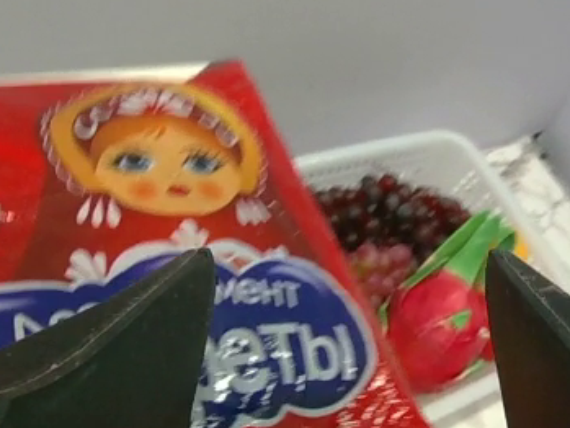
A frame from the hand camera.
Operator: how far in front of the tool tip is the red bag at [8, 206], along the approach
Measure in inches.
Robot: about 1.3 in
Operator: Lateral shift needed to align the end effector with the red bag? Measure in inches.
Robot: left: 3.9 in
